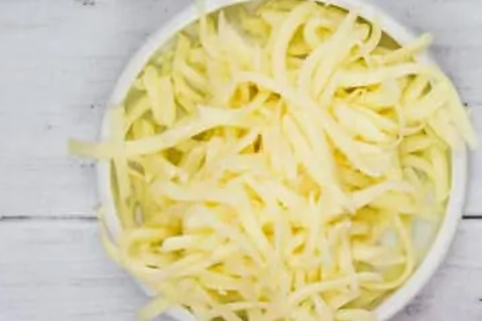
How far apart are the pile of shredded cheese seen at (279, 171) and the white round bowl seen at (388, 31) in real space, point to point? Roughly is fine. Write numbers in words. Five centimetres
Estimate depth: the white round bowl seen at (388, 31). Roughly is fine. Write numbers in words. Fifty-seven centimetres
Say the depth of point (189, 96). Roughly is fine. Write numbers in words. Fifty-seven centimetres
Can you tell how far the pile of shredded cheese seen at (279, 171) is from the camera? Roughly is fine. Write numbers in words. Fifty-six centimetres
